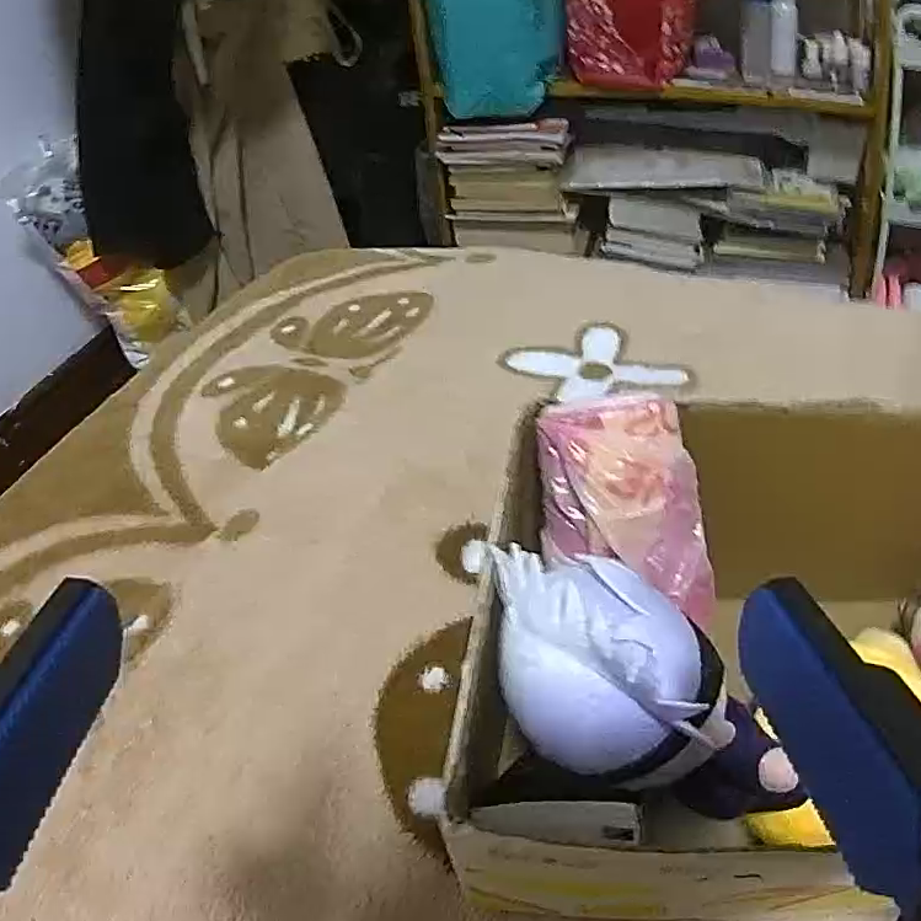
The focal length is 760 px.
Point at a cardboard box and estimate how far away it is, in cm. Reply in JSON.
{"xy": [809, 454], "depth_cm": 23.7}
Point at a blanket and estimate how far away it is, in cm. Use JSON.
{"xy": [256, 551], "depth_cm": 35.8}
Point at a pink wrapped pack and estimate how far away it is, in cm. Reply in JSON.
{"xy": [620, 501], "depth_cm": 21.8}
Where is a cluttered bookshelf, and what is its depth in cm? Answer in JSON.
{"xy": [663, 58], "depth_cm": 97.1}
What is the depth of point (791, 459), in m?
0.240
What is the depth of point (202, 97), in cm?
101.6
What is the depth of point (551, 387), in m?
0.433
